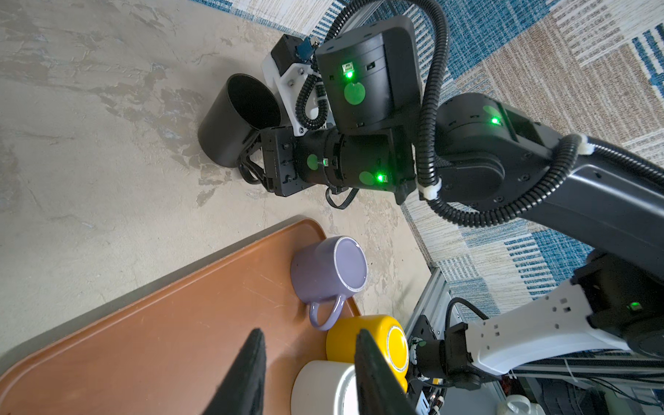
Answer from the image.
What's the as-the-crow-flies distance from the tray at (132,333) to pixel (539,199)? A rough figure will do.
Taking depth into account, the tray at (132,333) and pixel (539,199) are 36 cm apart.
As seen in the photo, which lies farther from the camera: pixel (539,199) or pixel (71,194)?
Between pixel (71,194) and pixel (539,199), the one that lies farther from the camera is pixel (71,194).
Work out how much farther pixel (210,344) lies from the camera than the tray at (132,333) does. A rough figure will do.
The depth of pixel (210,344) exceeds that of the tray at (132,333) by 4 cm.
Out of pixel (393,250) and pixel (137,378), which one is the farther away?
In this photo, of pixel (393,250) and pixel (137,378), the more distant one is pixel (393,250).
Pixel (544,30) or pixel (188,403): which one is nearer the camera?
Looking at pixel (544,30) and pixel (188,403), the camera sits closer to pixel (188,403).
